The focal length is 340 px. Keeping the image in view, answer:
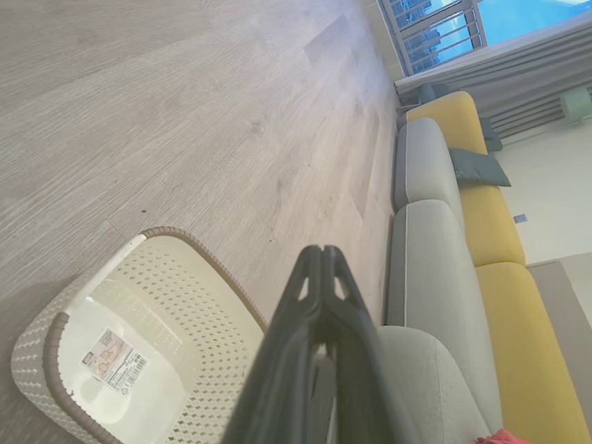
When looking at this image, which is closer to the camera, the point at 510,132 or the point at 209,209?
the point at 209,209

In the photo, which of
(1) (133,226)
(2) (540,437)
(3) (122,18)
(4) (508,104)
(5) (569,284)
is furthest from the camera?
(4) (508,104)

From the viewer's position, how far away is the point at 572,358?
1.641 metres

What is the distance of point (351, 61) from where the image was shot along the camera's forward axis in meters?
2.221

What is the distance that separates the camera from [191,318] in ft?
1.875

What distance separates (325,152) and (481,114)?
10.064 ft

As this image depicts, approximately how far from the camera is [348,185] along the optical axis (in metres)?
1.536

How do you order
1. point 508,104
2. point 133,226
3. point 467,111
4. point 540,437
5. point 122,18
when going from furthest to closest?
point 508,104 → point 467,111 → point 540,437 → point 122,18 → point 133,226

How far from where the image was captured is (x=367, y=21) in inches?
129.85

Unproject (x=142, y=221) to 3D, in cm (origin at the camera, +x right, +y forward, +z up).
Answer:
(-26.0, 60.6, 0.1)

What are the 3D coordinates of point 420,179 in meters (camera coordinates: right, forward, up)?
(0.790, 2.092, 0.270)

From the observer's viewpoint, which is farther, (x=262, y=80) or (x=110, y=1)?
(x=262, y=80)

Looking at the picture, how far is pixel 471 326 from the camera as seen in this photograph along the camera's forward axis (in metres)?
1.226

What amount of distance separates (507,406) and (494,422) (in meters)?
0.463

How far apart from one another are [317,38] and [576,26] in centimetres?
295.6

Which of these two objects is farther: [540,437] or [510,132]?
[510,132]

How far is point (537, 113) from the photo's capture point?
3.395 metres

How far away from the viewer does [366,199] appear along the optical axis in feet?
5.655

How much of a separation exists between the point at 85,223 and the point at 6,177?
0.110 meters

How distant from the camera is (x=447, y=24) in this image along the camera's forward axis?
3523 millimetres

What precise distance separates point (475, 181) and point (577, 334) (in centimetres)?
139.8

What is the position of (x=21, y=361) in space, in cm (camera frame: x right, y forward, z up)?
(-28.7, 37.7, -14.7)

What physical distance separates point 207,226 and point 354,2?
3.077 meters
